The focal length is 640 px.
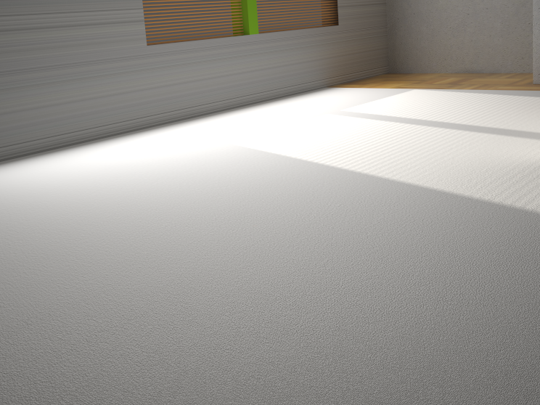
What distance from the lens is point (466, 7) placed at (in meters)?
7.22

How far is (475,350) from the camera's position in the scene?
63.0 inches

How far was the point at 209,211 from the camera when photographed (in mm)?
2825

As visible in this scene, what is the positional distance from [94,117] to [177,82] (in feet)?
2.91

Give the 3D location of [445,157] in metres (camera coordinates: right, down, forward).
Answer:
(0.94, -0.24, 3.49)

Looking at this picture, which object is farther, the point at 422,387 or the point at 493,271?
the point at 493,271

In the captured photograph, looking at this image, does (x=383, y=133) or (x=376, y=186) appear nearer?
(x=376, y=186)

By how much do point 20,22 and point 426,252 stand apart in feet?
10.7

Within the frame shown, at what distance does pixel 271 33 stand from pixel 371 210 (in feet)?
12.9

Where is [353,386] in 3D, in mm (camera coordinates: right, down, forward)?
(182, 403, 1484)

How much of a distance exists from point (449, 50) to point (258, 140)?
407 cm

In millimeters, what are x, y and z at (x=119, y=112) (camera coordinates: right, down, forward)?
(-1178, -703, 4930)

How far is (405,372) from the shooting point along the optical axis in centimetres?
153

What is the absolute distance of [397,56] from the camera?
26.0 feet

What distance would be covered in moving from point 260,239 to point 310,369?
3.03 feet

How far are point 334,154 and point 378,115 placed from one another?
54.0 inches

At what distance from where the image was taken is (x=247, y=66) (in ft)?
19.7

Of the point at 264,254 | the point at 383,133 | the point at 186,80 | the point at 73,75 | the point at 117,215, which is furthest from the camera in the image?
the point at 186,80

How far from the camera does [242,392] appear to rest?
1486 millimetres

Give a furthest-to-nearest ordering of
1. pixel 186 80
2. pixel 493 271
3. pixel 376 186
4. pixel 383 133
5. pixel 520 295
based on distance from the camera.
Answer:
pixel 186 80, pixel 383 133, pixel 376 186, pixel 493 271, pixel 520 295

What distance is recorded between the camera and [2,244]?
8.43 ft

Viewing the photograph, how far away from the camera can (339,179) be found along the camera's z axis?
320cm

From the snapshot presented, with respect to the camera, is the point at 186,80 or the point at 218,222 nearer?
the point at 218,222
